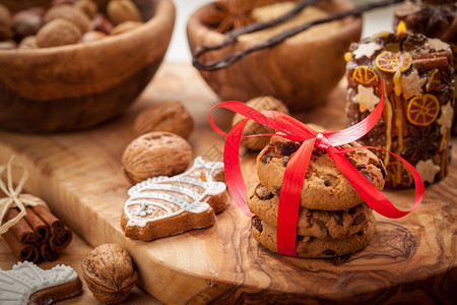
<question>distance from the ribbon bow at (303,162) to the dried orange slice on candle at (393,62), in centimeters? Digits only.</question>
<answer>9.3</answer>
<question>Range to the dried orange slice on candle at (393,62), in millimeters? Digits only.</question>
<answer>494</answer>
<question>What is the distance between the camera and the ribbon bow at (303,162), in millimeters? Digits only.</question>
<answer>448</answer>
